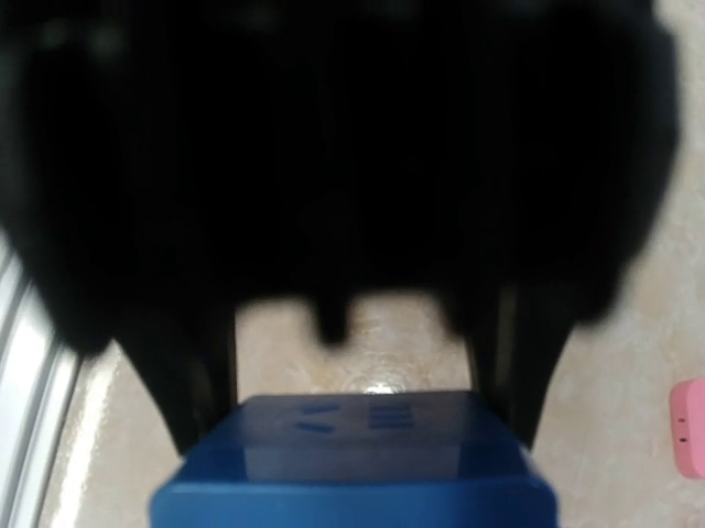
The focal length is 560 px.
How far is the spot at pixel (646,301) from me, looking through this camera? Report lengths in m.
It's about 0.349 metres away.

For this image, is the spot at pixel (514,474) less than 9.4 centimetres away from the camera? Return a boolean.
True

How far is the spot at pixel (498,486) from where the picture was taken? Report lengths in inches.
The depth is 2.6 inches.

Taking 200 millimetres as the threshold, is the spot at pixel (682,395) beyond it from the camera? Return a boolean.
True

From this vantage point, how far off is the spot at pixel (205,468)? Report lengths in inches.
3.0 inches or so.

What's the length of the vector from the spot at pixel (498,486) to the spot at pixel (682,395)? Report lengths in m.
About 0.327 metres.

